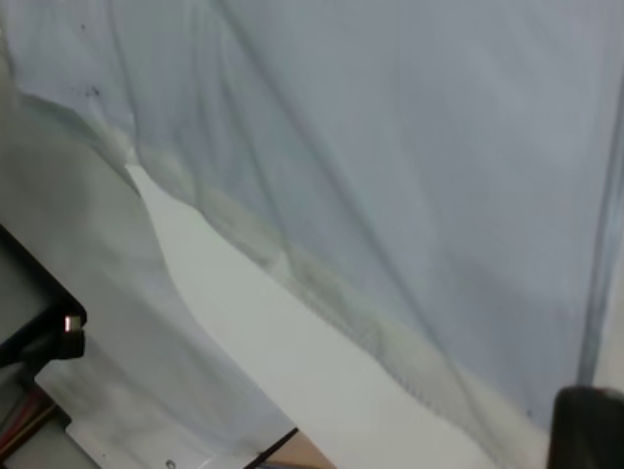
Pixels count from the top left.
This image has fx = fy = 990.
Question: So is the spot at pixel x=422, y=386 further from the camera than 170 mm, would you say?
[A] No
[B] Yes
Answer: B

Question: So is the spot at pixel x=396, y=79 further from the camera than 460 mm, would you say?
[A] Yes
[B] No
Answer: B

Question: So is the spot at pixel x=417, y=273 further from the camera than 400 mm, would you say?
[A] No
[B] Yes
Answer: A

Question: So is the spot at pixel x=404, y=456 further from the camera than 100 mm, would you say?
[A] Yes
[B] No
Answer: A

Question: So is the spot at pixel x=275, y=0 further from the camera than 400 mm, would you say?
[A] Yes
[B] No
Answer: B

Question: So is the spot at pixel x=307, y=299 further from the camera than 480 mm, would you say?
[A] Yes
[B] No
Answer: B

